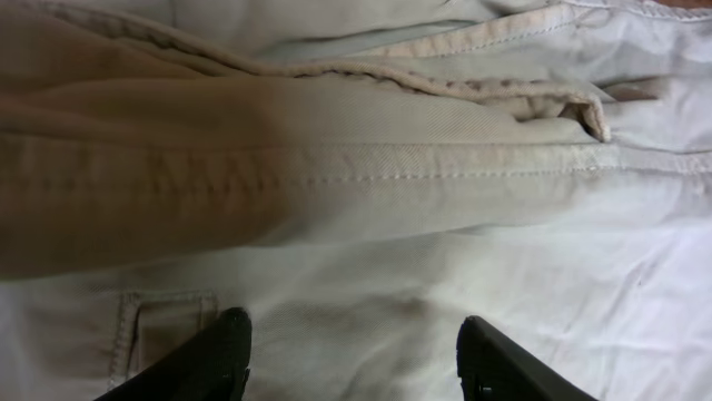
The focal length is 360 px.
greater camera distance (pixel (158, 365), pixel (239, 340)) ... pixel (239, 340)
greater camera distance (pixel (204, 343), pixel (169, 59)) ... pixel (169, 59)
greater camera distance (pixel (498, 333), pixel (470, 65)) ... pixel (470, 65)
pixel (158, 365) / pixel (498, 333) distance (cm) ... 7
Distance (pixel (204, 343), pixel (244, 47)) (cm) ... 8
pixel (244, 47) depth (cm) ... 10
d(pixel (470, 65), pixel (239, 340)) (cm) ... 11
